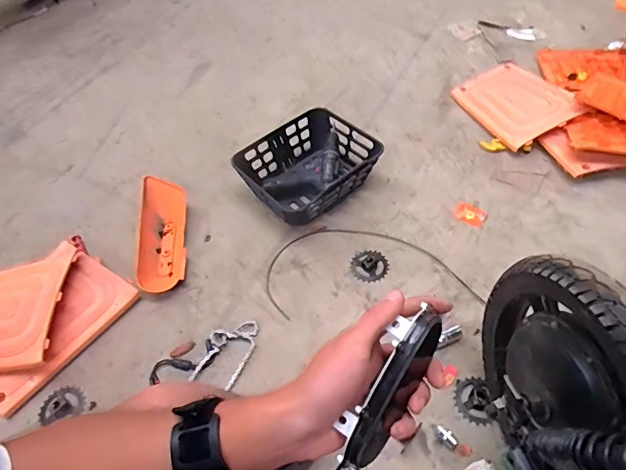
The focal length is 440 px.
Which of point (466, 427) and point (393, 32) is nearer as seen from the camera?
point (466, 427)

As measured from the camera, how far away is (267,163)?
3.905 ft

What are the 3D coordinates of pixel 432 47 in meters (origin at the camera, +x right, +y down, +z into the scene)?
(0.425, -0.663, 1.567)

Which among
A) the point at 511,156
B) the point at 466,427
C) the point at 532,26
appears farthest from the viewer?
the point at 532,26

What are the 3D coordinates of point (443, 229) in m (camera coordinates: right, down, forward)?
(0.322, -0.013, 1.087)

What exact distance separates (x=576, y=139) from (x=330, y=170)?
64.4 cm

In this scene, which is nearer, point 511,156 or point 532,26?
point 511,156

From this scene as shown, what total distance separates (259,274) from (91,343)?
0.383 m

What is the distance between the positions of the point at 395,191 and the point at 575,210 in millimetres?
434

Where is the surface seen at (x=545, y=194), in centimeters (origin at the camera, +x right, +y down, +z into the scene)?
(58.7, -10.1, 111.6)

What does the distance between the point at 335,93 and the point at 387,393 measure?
1274mm

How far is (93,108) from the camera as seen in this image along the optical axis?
1.514m

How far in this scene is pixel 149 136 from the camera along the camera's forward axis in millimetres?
1412

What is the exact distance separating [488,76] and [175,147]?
1.009 m

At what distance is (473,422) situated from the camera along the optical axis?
2.609ft

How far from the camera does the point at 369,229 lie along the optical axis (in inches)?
42.98

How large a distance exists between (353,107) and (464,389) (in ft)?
3.047

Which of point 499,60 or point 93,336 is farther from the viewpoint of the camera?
point 499,60

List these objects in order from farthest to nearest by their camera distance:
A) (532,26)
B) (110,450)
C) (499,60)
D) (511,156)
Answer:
(532,26)
(499,60)
(511,156)
(110,450)

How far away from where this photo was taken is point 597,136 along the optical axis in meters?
1.145

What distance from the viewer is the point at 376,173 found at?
3.917ft

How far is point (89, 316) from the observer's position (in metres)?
0.963

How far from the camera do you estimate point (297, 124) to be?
121.1 cm
